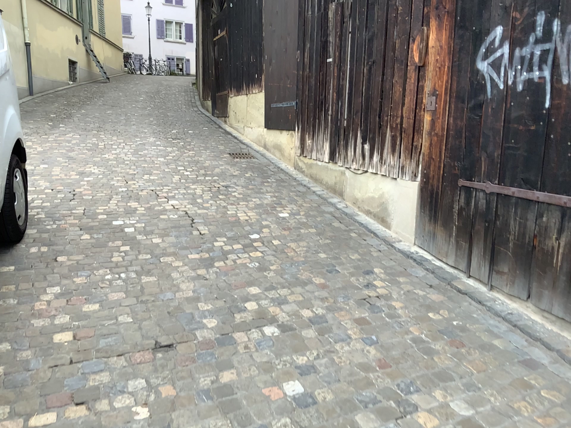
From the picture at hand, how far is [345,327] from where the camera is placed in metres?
2.72

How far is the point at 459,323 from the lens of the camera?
9.25 ft

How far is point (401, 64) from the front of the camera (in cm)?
405

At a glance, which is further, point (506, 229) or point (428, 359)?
point (506, 229)

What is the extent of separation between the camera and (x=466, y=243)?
3.40 meters

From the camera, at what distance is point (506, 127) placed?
2990 millimetres

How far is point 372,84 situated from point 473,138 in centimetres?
153

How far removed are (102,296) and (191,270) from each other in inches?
26.7

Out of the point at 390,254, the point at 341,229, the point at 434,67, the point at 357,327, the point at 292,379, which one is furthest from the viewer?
the point at 341,229

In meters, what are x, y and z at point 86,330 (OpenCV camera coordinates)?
(-1.04, 0.62, 2.56)

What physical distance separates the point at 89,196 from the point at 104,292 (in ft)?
7.28

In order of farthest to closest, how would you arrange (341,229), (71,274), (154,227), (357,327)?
(341,229) > (154,227) > (71,274) > (357,327)

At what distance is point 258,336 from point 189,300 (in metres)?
0.59

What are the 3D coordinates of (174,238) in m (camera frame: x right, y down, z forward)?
(-0.90, 0.20, 4.00)

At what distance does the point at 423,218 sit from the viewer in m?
3.86

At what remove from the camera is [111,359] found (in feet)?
7.64

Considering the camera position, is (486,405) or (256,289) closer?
(486,405)

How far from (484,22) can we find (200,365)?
276cm

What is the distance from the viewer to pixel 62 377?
216 cm

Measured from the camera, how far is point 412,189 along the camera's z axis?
4.03 m

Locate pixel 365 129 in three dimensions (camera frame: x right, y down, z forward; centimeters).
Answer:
(85, -85, 475)

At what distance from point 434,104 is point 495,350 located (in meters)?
1.92
